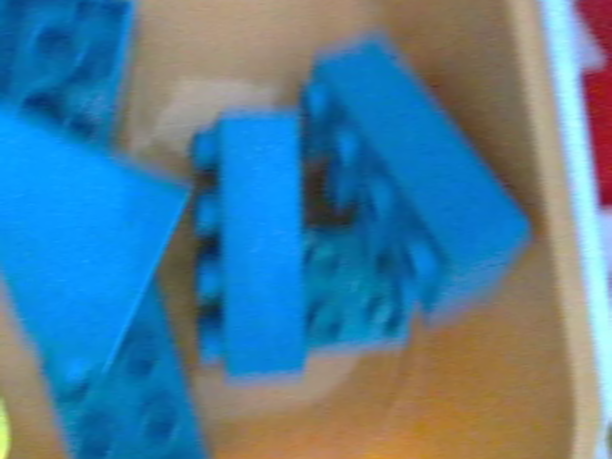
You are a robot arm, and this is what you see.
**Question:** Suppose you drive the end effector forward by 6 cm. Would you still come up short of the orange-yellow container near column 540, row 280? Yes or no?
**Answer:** No

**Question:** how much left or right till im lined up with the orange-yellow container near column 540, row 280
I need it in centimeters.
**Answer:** Right by 5.0 cm

